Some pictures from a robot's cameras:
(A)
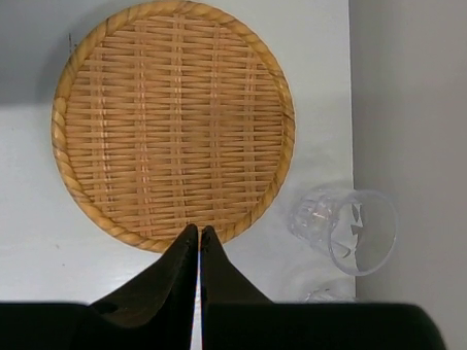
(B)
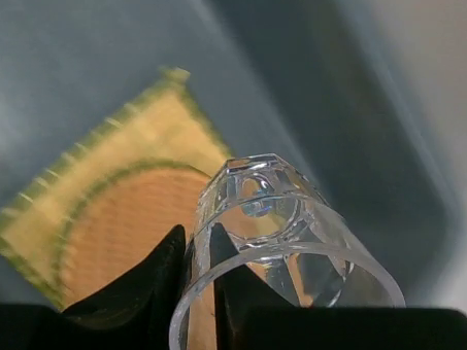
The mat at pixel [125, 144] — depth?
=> I'd say 13.9 inches.
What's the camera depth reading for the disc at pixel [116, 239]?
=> The depth is 13.1 inches.
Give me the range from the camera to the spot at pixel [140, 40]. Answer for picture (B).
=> About 14.5 inches.
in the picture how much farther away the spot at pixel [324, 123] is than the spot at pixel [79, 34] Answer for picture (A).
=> The gap is 3.4 inches.
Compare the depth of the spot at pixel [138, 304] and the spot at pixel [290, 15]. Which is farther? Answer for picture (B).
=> Probably the spot at pixel [290, 15].
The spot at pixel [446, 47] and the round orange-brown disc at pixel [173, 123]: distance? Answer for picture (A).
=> About 8.2 inches.
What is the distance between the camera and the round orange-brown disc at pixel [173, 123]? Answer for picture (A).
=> About 11.4 inches.
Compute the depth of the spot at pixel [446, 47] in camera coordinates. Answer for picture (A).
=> 12.1 inches.
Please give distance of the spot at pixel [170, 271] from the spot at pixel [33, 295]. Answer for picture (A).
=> That's roughly 8.8 inches.
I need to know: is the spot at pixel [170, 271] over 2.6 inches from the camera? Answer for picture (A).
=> yes
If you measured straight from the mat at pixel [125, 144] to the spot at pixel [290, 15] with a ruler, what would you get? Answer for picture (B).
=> 7.0 inches
